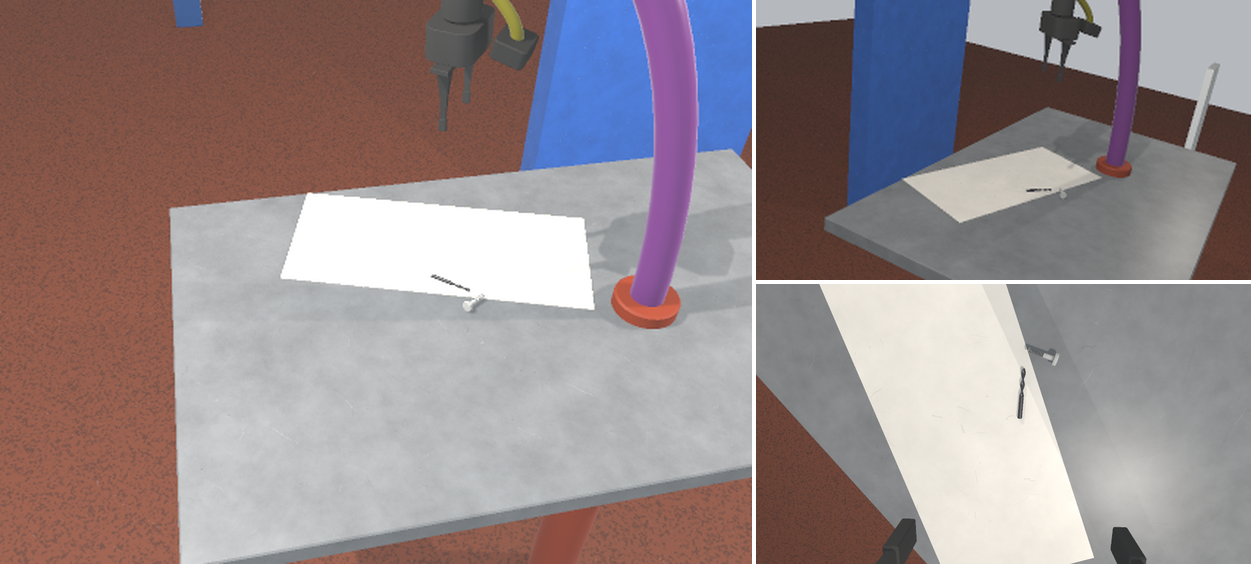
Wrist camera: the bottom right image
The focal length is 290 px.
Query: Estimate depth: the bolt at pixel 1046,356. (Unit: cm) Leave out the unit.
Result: 33.5
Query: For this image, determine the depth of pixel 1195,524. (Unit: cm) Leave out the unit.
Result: 37.7
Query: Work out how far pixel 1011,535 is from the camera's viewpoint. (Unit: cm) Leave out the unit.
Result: 39.6
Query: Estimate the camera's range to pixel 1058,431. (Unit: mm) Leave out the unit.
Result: 364
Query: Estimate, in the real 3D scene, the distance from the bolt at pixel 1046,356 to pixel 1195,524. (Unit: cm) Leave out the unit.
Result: 28.9
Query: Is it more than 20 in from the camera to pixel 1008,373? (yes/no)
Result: no
